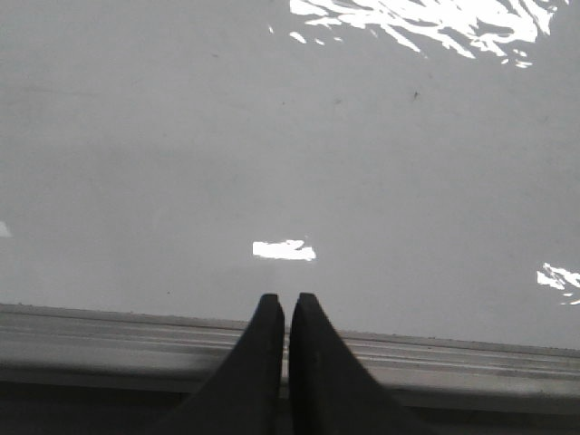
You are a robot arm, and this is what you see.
Prompt: At what distance from the camera does the point at <447, 178> appear? Don't use digits.
Response: Nineteen centimetres

Prompt: Which of these two is further from the camera: the point at <202, 275>, the point at <505, 101>?
Response: The point at <505, 101>

Prompt: From where this photo was taken, how far away is the point at <159, 340>? Don't use digits.
Response: Sixteen centimetres

Prompt: Give me the depth of the point at <130, 97>. Don't use digits.
Response: Seventeen centimetres

Prompt: does the point at <183, 52> exceed 40 centimetres in distance from the camera
Response: Nope

